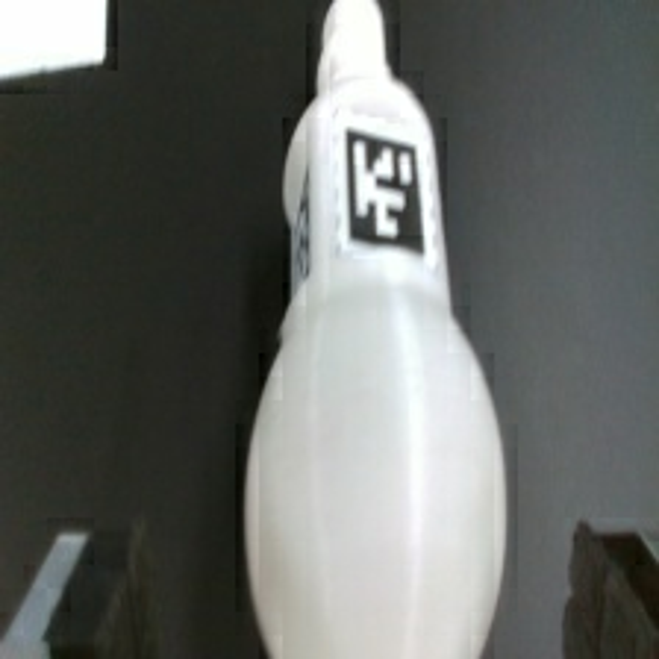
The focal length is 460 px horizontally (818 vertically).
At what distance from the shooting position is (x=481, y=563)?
0.09m

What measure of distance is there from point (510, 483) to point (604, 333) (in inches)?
1.79

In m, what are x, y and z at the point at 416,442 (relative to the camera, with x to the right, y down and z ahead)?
(0.016, 0.013, 0.090)

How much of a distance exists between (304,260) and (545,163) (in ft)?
0.33

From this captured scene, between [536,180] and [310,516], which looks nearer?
[310,516]

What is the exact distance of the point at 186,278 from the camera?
157 mm

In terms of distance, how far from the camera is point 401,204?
11.6 cm

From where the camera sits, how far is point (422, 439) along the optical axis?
0.09 meters

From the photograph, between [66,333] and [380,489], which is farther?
[66,333]

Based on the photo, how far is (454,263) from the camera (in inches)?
6.30

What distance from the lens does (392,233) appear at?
0.11 m

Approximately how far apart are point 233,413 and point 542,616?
99mm

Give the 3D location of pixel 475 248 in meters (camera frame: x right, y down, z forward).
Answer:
(0.049, -0.015, 0.161)

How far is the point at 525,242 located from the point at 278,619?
11.5 centimetres

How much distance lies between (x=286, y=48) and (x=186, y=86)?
3.8 centimetres

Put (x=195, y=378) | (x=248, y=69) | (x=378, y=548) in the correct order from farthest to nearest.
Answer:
(x=248, y=69) → (x=195, y=378) → (x=378, y=548)

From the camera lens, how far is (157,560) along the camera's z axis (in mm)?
138

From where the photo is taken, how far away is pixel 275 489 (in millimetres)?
93

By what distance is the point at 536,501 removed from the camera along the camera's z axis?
144 millimetres

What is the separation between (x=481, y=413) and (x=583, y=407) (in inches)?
2.82

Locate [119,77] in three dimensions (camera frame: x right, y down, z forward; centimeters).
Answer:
(-7.9, -5.1, 17.1)

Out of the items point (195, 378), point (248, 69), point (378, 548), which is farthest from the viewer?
point (248, 69)
